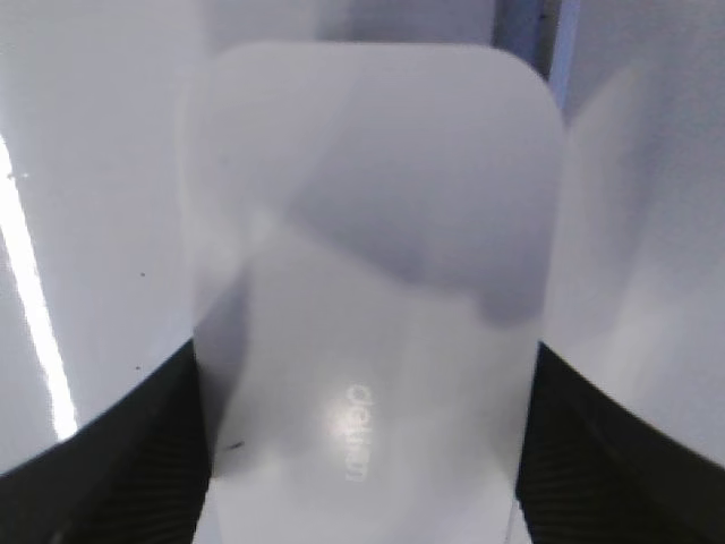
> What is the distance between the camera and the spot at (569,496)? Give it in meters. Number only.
0.085
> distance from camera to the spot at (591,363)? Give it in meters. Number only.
0.168
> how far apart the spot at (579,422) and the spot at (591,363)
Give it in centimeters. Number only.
9.3
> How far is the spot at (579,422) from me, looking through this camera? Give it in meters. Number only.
0.083
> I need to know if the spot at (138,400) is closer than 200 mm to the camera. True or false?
true
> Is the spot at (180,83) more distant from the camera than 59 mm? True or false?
true
